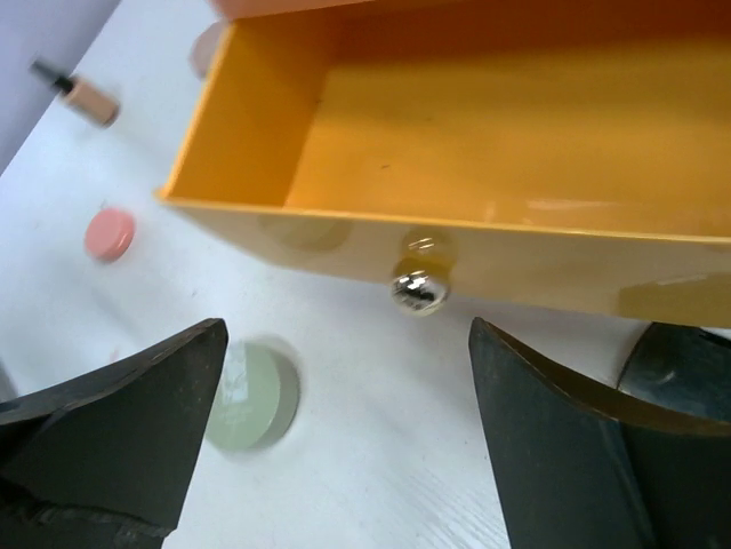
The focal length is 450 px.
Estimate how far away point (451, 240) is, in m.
0.14
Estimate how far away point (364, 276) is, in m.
0.20
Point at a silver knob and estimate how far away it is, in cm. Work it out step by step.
Location: (419, 294)
Endpoints: (393, 280), (441, 306)
Size in the image = √((441 - 393)² + (306 - 280)²) = 55 px
Physical size ≈ 2.0 cm
Depth = focal length × physical size / size in the image = 450 × 2.0 / 55 = 16.4 cm
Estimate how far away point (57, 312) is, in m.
0.48
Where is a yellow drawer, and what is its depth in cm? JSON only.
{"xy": [529, 151], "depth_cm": 20.2}
